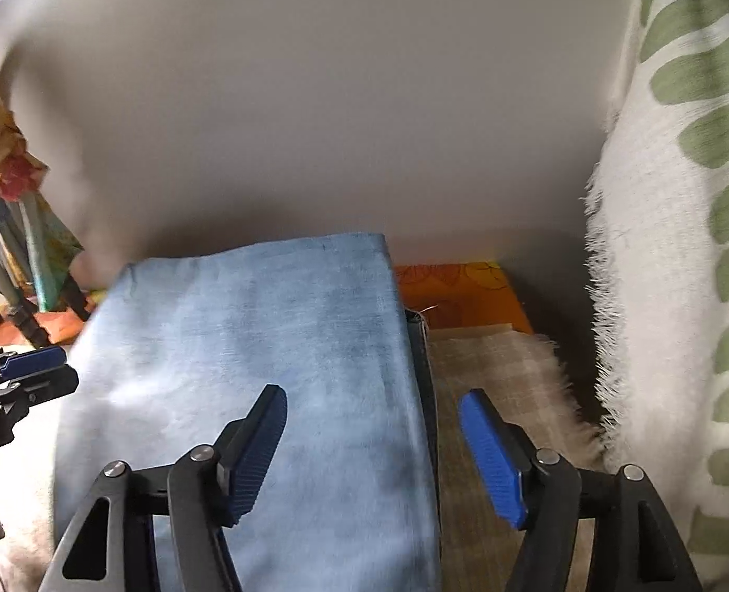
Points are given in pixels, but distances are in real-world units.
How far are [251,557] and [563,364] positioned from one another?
0.253 meters

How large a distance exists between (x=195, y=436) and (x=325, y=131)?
21.0 cm

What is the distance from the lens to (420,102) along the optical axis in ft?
0.661

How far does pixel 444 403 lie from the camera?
0.208 meters

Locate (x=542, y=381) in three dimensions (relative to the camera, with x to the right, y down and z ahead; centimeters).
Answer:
(13.7, 6.6, 21.8)

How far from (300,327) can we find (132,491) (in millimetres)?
124

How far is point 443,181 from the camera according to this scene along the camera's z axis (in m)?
0.251

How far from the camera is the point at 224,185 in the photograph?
0.229m

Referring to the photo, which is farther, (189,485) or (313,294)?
(313,294)

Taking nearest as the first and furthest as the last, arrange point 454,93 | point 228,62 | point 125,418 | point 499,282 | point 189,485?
point 189,485 → point 125,418 → point 228,62 → point 454,93 → point 499,282

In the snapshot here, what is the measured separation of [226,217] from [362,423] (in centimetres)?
20.3

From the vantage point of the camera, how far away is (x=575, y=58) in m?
0.166

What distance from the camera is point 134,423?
0.135 meters

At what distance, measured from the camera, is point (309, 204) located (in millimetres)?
255

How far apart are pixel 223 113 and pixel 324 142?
0.079 m

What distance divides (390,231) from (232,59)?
0.193m

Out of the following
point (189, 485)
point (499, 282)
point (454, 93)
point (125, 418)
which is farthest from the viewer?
point (499, 282)

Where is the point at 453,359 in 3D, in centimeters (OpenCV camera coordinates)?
(6.6, 4.7, 23.2)

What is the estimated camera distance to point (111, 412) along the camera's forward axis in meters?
0.137

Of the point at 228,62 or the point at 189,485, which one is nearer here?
the point at 189,485

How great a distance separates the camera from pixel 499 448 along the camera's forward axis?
0.245 feet

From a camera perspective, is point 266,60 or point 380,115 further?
point 380,115

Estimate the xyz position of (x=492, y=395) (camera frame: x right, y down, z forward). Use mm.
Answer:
(91, 71, 211)
